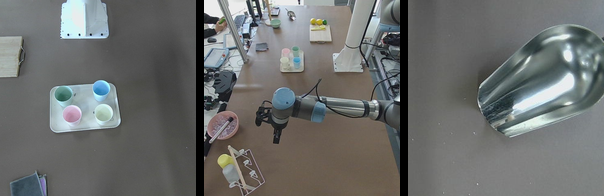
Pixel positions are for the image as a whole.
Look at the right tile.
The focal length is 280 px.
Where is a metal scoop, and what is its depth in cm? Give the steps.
Location: (545, 79)
Edge pixels: (547, 28), (600, 98)
Size in the image = sqrt((600 - 547)^2 + (98 - 28)^2) = 88 px
Physical size: about 9.5 cm
Distance from the camera = focal length * physical size / size in the image = 280 * 9.5 / 88 = 30.2 cm
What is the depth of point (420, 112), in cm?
33.9
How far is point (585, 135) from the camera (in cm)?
34.1
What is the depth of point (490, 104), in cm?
32.7
